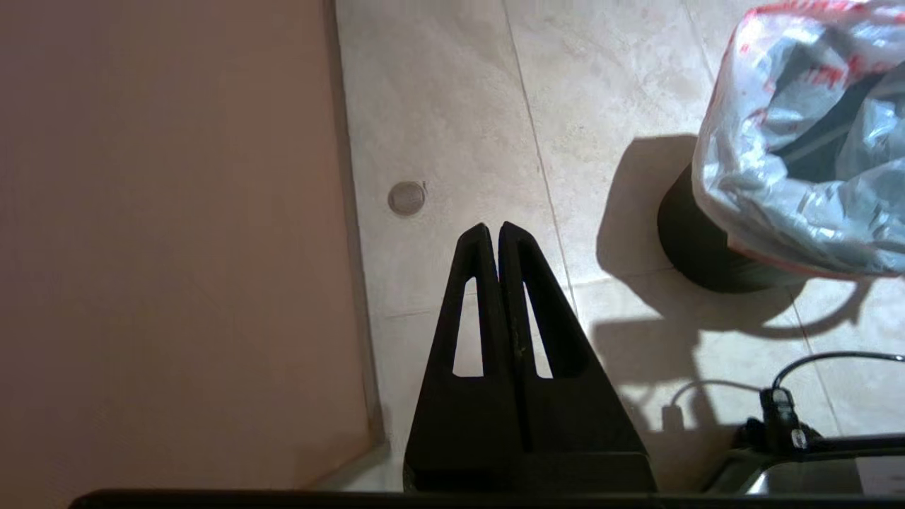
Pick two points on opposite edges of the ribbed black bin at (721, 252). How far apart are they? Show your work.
Physical size ≈ 17.5 cm
Edge pixels: (664, 198), (760, 289)
Size in the image = √((760 - 664)² + (289 - 198)²) = 132 px
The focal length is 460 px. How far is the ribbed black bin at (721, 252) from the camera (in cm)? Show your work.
Distance = focal length · physical size / size in the image = 460 · 17.5 / 132 = 61.0 cm
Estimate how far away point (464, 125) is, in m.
0.765
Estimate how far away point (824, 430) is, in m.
0.608
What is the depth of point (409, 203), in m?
0.730
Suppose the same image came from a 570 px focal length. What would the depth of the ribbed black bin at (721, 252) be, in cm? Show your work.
Distance = focal length · physical size / size in the image = 570 · 17.5 / 132 = 75.6 cm
